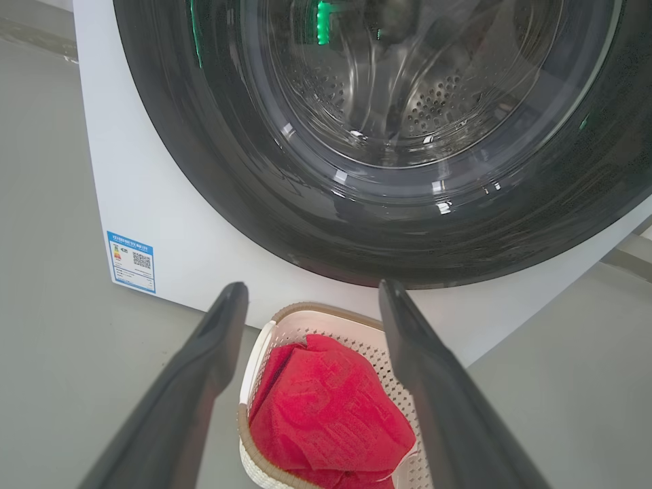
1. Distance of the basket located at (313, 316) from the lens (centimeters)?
46 centimeters.
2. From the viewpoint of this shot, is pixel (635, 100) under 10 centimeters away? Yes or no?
No.
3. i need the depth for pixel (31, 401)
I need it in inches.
14 inches.
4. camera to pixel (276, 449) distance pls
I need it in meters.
0.38 meters.
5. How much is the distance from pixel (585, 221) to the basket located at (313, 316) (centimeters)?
33 centimeters.
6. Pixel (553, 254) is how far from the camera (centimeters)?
33 centimeters.
